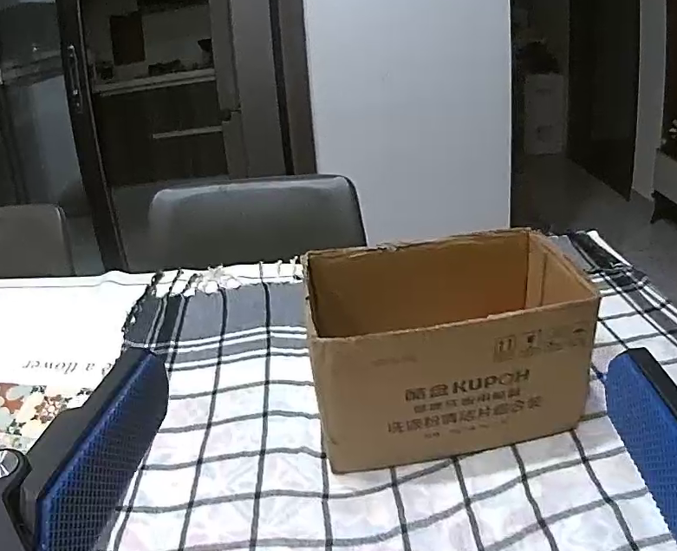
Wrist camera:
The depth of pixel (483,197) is 1603 mm.
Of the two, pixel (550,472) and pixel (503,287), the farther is pixel (503,287).
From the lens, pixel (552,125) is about 3388 mm away.
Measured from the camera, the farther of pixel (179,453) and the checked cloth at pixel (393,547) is pixel (179,453).
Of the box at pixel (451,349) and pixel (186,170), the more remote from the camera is pixel (186,170).
